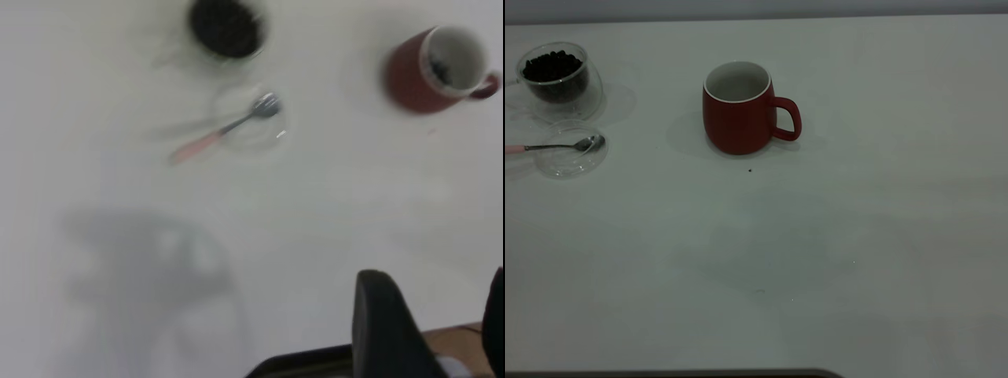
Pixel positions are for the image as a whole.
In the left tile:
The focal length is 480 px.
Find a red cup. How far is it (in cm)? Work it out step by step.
Pixel: (428, 70)
Edges: (429, 29), (449, 106)
Span in the image = √((449 − 429)² + (106 − 29)²) = 80 px
Real span ≈ 8.8 cm
Depth = focal length × real span ÷ span in the image = 480 × 8.8 ÷ 80 = 52.8 cm
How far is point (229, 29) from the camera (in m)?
0.510
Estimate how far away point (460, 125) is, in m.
0.615
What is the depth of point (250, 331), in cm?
54.3
